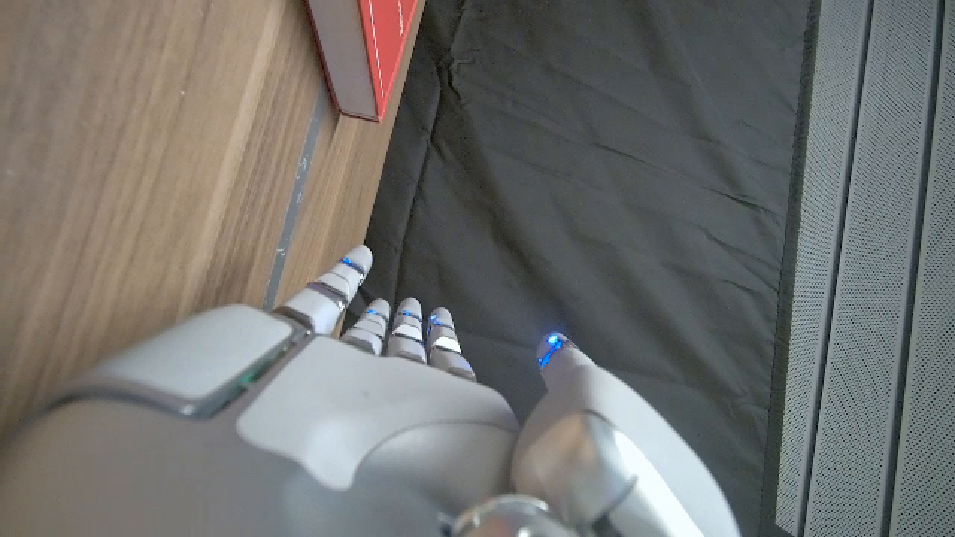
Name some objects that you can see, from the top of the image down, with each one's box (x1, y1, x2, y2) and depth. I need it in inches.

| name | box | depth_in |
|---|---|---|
| black cloth | [363, 0, 807, 536] | 24.4 |
| gray perforated metal panel | [776, 0, 868, 534] | 47.7 |

